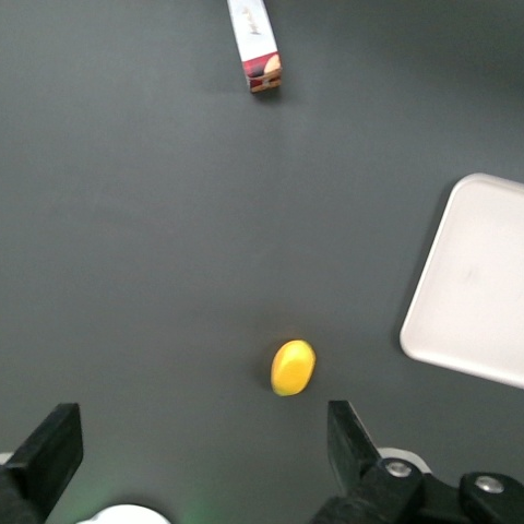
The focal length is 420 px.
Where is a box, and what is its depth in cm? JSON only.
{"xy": [254, 37], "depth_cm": 43.6}
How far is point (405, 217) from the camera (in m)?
0.581
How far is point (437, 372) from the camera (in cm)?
62.2
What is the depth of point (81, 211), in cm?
59.2
